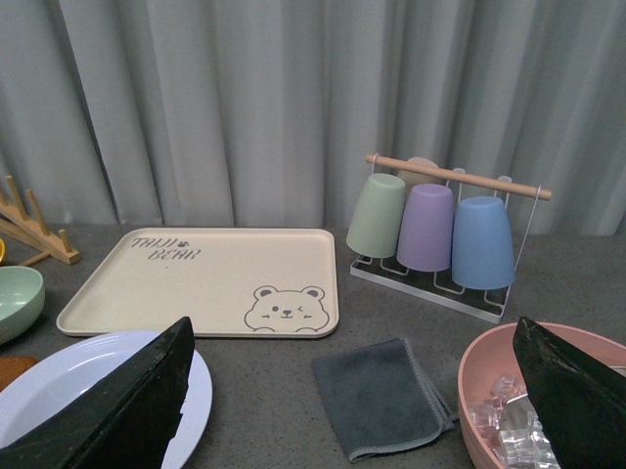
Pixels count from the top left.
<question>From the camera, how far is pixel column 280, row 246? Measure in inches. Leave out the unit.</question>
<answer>27.5</answer>
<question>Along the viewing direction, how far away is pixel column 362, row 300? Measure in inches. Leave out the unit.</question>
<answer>22.6</answer>
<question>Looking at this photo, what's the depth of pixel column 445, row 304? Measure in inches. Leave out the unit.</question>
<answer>22.2</answer>
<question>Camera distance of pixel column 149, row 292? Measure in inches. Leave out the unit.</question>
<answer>23.1</answer>
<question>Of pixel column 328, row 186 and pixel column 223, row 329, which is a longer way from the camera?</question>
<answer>pixel column 328, row 186</answer>
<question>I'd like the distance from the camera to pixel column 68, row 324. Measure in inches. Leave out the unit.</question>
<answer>20.6</answer>
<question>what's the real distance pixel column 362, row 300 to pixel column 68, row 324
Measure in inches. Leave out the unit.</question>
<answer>16.0</answer>
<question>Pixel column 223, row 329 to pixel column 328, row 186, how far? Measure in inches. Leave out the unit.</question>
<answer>14.1</answer>
